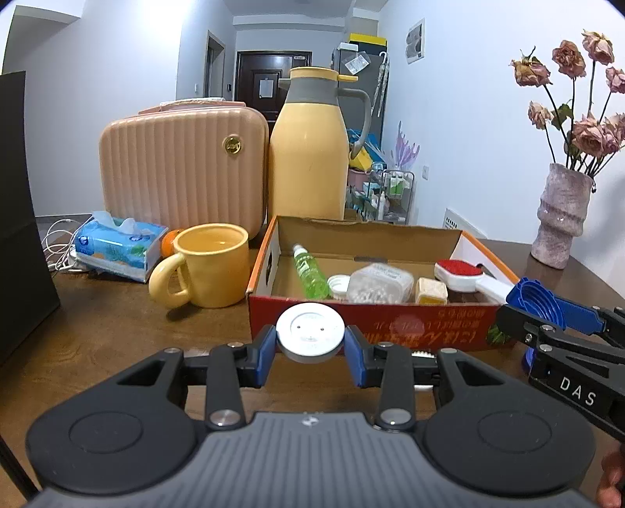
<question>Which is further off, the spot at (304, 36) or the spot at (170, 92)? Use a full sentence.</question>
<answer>Comparing the spot at (170, 92) and the spot at (304, 36), the more distant object is the spot at (304, 36).</answer>
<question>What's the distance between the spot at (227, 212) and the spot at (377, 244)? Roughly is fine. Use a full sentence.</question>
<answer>A straight line from the spot at (227, 212) to the spot at (377, 244) would be 252mm long.</answer>
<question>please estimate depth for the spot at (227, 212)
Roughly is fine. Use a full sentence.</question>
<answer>The camera is separated from the spot at (227, 212) by 458mm.</answer>
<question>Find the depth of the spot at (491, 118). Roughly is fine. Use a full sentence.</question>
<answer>The spot at (491, 118) appears at a camera distance of 1030mm.</answer>
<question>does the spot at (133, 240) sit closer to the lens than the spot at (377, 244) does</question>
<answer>Yes.</answer>
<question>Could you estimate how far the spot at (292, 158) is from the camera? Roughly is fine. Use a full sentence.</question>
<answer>The camera sees the spot at (292, 158) at a depth of 436mm.</answer>
